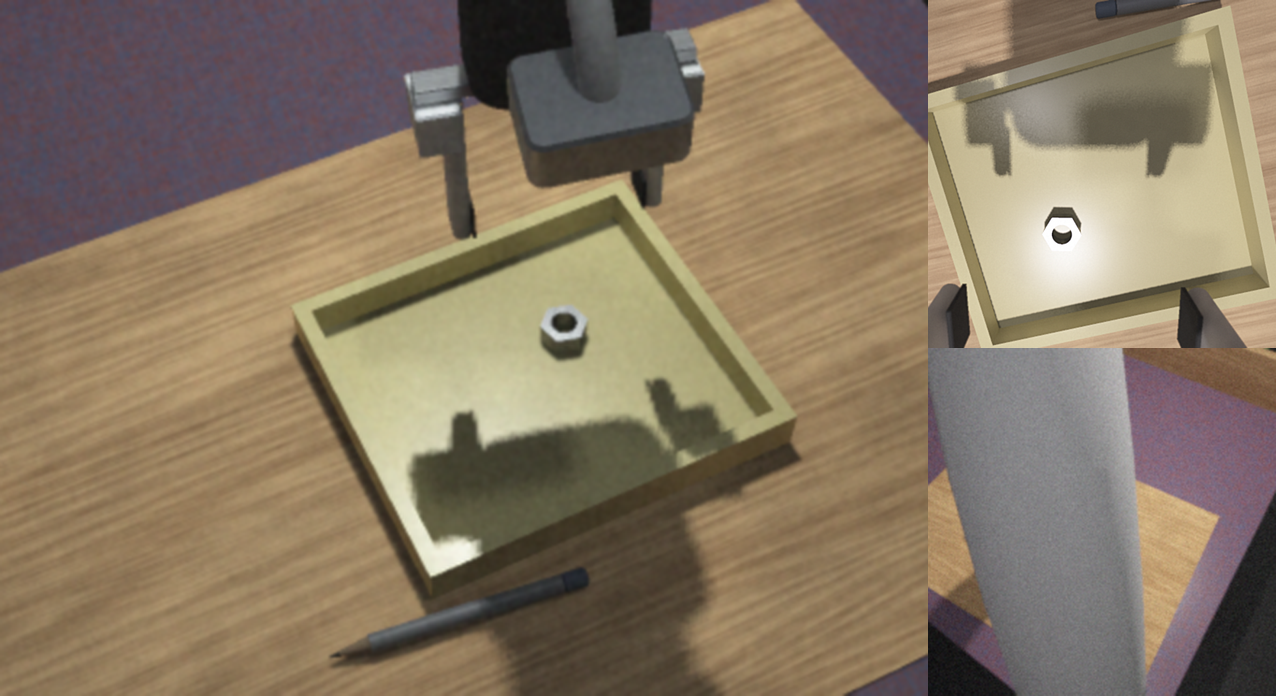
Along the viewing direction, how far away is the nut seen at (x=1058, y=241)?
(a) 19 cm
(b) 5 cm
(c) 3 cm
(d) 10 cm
(a)

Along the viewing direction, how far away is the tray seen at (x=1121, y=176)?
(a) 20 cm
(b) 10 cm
(a)

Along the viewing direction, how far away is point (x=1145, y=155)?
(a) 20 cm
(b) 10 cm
(a)

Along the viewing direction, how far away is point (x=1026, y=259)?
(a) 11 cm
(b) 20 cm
(b)

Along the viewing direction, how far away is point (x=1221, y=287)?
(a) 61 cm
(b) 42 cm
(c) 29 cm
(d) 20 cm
(d)

